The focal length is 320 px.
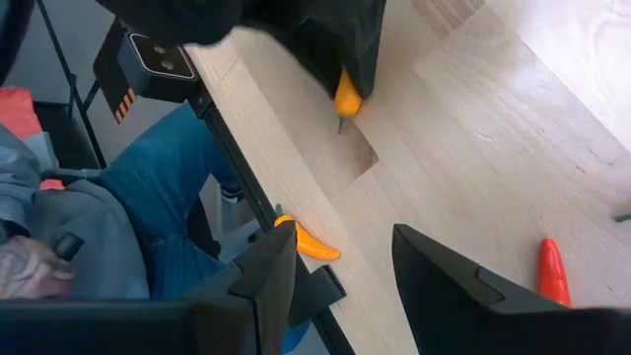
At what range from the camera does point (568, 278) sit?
152 millimetres

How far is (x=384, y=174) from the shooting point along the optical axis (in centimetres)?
19.8

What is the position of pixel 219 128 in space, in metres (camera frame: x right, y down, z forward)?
(-0.083, -0.044, 0.272)

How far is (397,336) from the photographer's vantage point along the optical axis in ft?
0.655

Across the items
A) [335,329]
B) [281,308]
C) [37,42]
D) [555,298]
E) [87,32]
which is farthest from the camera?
[37,42]

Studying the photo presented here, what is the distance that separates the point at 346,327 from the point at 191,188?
2.013 feet

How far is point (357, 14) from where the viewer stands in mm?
140

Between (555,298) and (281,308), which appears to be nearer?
(281,308)

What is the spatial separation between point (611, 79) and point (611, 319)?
0.154 metres

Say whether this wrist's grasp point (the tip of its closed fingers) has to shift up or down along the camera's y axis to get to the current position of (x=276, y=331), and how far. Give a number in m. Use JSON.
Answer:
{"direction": "down", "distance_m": 0.018}

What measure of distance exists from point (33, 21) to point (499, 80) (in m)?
3.257

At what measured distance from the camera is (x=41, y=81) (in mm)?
2320

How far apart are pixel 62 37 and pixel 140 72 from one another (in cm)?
270.0

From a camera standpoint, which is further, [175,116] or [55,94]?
[55,94]

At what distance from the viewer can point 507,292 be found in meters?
0.063

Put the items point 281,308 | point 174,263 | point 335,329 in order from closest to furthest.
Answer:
point 281,308 < point 335,329 < point 174,263

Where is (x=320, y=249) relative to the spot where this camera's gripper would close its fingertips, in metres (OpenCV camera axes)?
(-0.008, 0.028, 0.108)

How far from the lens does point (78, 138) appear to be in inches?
82.50

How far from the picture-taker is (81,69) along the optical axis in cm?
208.8

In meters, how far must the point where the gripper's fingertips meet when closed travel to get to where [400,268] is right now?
0.021

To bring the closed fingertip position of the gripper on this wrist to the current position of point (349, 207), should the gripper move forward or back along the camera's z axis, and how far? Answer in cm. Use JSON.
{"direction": "forward", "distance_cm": 10.3}

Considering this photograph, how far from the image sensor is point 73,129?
2126mm

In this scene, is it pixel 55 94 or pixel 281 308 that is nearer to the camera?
pixel 281 308

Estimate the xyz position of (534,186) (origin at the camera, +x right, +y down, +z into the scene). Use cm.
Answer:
(10.8, 0.3, 15.7)

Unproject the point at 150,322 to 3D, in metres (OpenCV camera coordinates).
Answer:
(-0.018, 0.016, 0.035)

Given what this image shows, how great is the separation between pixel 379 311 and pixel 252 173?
13.7 cm

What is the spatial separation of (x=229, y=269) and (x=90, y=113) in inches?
98.74
